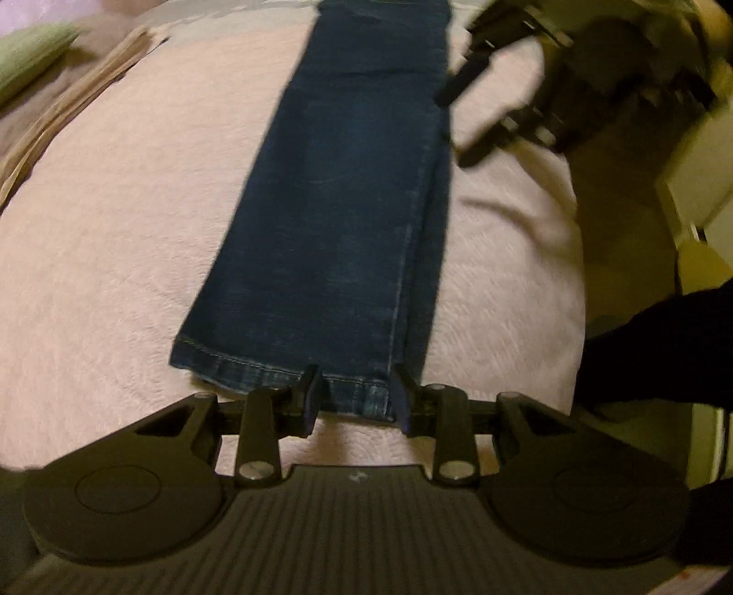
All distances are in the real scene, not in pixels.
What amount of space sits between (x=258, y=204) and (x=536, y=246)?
7.89 inches

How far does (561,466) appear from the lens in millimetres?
57

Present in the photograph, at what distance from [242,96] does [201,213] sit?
0.209 m

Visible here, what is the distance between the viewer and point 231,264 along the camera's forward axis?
0.217 meters

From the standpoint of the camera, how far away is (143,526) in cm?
4.0

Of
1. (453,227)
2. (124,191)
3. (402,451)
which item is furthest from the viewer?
(124,191)

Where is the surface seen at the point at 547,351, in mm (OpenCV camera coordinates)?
(108, 27, 183)

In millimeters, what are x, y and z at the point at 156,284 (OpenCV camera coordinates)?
(-168, -17, 235)

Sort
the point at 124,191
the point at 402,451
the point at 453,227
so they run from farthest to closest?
the point at 124,191, the point at 453,227, the point at 402,451

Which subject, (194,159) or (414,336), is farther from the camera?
(194,159)

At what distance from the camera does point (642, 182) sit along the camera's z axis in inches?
43.24

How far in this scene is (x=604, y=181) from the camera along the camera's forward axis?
3.603 ft

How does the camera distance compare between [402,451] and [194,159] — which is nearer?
[402,451]

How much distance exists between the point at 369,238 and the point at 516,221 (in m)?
0.105

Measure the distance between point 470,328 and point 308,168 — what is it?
169 millimetres

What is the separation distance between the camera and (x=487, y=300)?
198 millimetres

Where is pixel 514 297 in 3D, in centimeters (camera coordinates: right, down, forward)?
(9.1, -0.5, 19.7)

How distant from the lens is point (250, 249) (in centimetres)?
21.9

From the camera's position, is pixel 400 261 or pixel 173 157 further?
pixel 173 157

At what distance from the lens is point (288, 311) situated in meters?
0.198

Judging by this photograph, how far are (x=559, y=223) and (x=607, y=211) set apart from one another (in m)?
1.175

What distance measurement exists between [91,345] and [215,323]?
0.456ft

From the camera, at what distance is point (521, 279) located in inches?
7.94
